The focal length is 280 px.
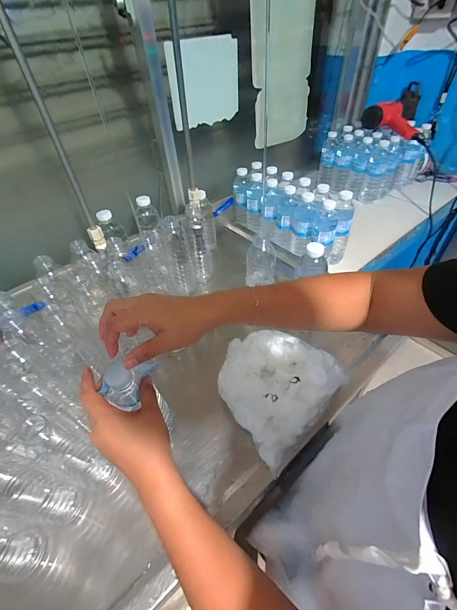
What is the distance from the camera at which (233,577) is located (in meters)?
0.26

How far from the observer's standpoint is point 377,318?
13.95 inches

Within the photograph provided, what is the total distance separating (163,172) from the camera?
2.449 feet

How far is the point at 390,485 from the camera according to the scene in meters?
0.21

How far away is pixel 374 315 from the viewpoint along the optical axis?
1.165 ft

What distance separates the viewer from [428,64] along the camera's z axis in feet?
3.27

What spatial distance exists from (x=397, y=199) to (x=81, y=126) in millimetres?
1059

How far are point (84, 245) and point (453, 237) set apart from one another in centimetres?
148.2

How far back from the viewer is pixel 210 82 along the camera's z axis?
0.75 meters

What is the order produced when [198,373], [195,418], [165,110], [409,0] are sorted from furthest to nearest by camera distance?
[409,0] > [165,110] > [198,373] > [195,418]

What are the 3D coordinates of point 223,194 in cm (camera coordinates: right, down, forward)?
(-1.7, -38.6, 99.1)

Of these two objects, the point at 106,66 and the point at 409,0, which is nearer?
the point at 106,66

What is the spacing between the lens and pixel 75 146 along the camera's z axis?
78.9 centimetres

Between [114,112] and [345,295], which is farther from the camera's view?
[114,112]

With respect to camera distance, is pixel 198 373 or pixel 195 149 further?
pixel 195 149

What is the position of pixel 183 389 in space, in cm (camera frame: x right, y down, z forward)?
(-8.5, 16.0, 53.8)

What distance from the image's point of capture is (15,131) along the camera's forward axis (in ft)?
2.30

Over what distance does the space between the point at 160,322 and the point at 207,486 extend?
0.28 m

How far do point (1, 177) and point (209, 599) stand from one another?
3.207 feet

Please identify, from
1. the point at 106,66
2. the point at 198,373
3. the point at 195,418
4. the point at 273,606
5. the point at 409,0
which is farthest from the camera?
the point at 409,0

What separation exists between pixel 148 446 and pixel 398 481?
233mm

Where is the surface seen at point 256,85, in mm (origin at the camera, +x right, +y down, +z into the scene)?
(75, -584, 754)

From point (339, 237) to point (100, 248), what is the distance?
23.20 inches
